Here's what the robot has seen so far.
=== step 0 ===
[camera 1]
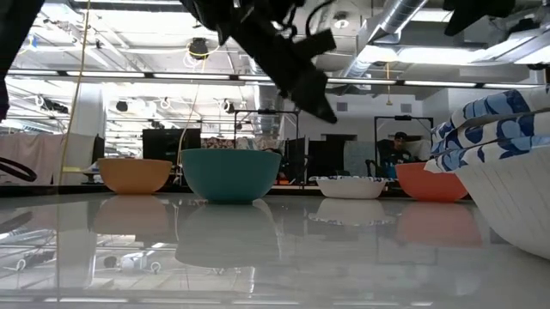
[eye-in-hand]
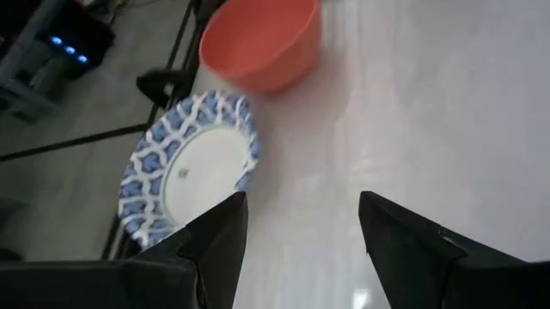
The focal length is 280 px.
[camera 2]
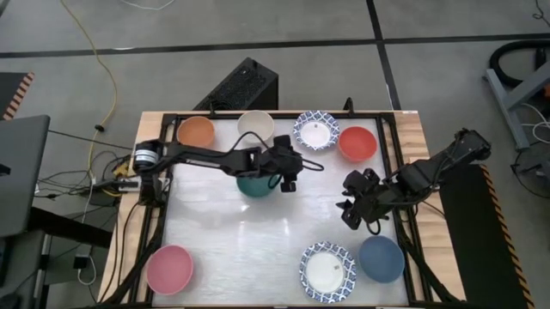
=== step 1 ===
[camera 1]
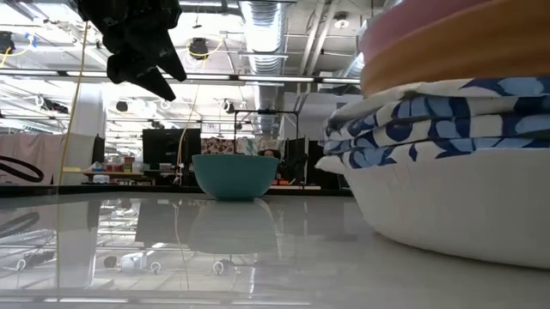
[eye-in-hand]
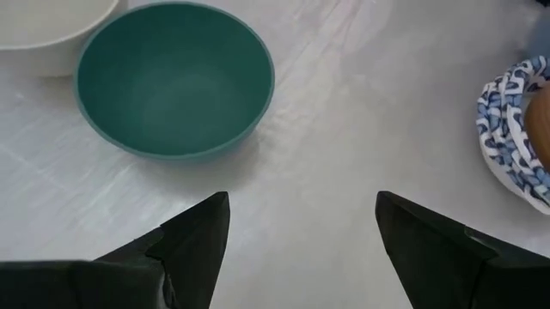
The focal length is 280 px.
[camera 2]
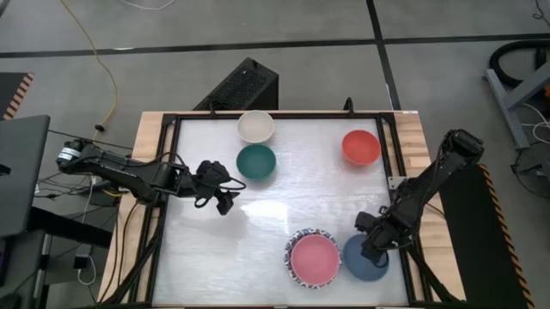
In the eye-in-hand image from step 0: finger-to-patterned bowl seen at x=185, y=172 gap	0.287 m
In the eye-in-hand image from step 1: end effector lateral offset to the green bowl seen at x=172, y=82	left by 0.113 m
